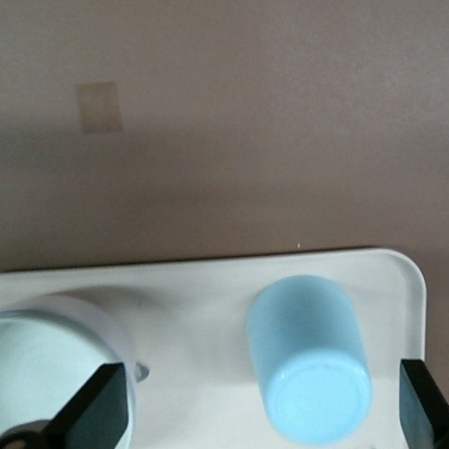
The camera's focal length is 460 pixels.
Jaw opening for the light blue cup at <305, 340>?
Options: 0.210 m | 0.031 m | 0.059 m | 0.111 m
0.059 m
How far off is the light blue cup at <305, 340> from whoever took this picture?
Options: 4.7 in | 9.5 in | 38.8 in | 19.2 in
9.5 in
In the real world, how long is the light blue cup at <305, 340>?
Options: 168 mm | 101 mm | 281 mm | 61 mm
101 mm
